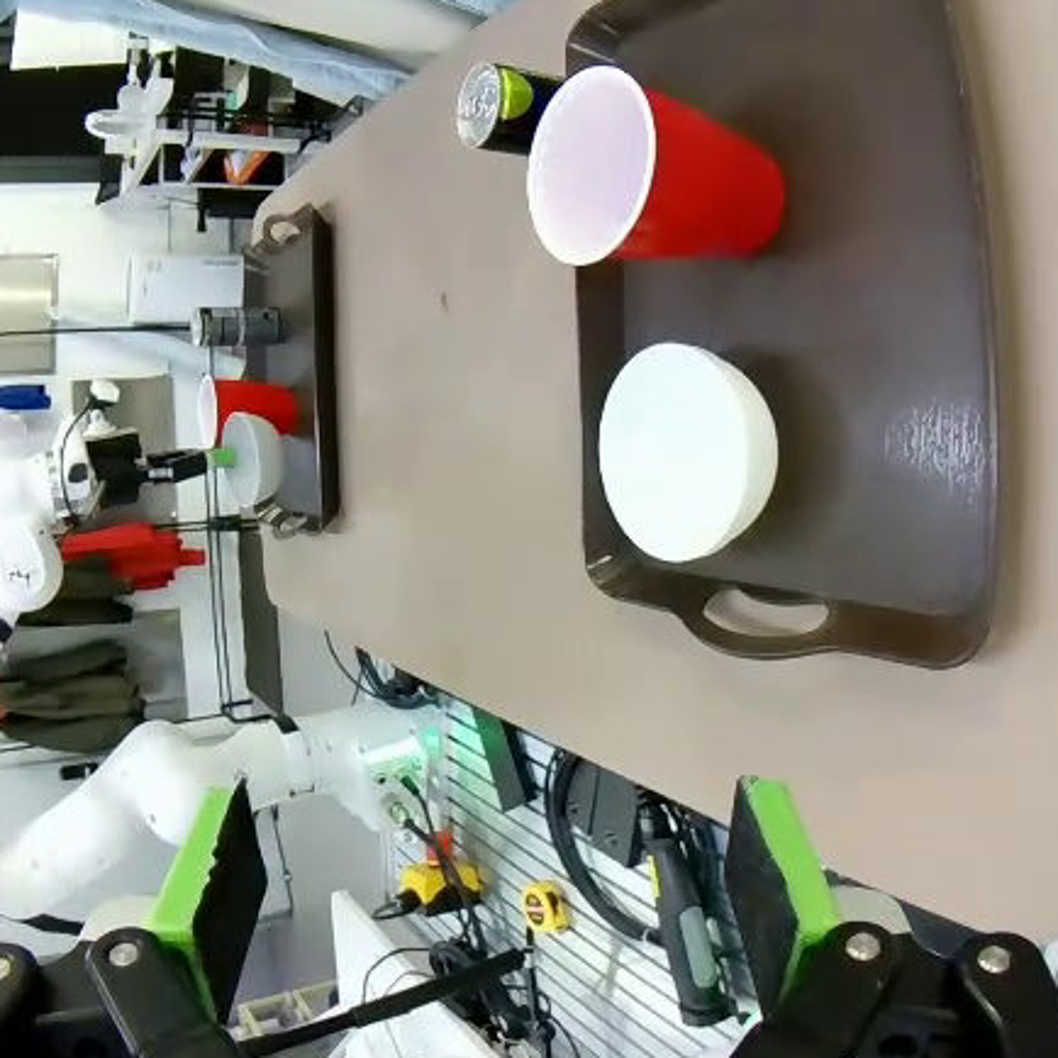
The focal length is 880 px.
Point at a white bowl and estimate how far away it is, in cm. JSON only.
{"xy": [688, 432], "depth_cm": 43.2}
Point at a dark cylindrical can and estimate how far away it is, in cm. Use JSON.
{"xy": [503, 101], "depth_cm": 44.0}
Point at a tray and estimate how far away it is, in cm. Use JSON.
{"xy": [861, 323], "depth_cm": 39.4}
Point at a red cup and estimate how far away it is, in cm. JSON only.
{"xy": [681, 176], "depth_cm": 36.1}
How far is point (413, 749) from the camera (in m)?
1.17
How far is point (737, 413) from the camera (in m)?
0.40
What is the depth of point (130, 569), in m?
4.09
